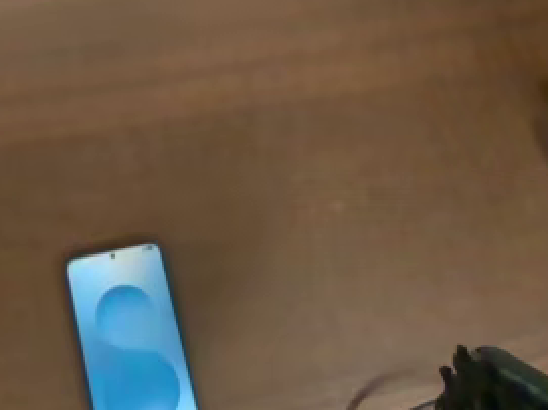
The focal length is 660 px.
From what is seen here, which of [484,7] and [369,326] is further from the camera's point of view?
[484,7]

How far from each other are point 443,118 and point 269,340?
10.76 inches

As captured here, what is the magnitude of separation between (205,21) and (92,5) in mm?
103

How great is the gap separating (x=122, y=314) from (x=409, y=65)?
0.36m

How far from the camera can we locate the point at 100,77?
0.53m

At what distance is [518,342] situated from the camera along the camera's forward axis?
1.992ft

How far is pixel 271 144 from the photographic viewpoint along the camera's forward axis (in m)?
0.57

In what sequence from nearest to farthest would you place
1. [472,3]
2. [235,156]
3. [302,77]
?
1. [235,156]
2. [302,77]
3. [472,3]

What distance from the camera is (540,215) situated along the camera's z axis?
2.140 ft

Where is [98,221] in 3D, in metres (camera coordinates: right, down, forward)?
(-0.137, 0.013, 0.501)

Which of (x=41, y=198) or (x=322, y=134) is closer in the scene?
(x=41, y=198)

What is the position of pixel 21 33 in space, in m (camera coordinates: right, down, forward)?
(-0.211, -0.144, 0.516)

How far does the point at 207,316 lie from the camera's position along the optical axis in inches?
20.23

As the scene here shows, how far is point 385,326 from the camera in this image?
56.6 cm

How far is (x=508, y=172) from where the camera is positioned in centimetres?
65.4

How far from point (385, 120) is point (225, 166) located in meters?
0.16

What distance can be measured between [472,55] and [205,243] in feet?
1.12

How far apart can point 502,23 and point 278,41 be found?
0.827ft

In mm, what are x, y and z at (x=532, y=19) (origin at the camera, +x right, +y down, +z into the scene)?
(266, -195, 722)

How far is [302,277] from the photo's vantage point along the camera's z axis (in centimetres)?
55.0

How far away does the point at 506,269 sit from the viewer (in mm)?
623

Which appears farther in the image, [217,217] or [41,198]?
[217,217]

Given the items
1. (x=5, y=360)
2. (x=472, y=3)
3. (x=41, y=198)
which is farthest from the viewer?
(x=472, y=3)
